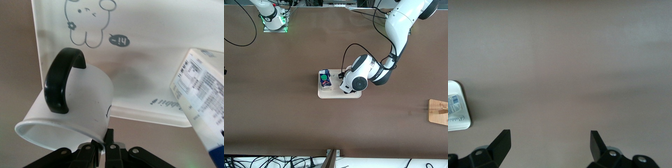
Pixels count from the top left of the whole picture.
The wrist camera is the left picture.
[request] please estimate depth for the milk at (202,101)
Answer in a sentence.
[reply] I'd say 15.5 cm.
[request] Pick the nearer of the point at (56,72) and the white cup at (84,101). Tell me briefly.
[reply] The point at (56,72), it seems.
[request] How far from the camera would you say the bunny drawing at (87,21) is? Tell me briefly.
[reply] Around 16.4 cm.
